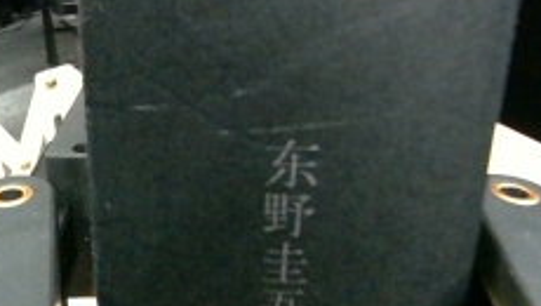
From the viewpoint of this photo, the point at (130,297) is 7 centimetres away.
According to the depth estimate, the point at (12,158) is 29 centimetres from the camera.
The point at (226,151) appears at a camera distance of 6 centimetres.
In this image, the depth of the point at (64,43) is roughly 185 centimetres.
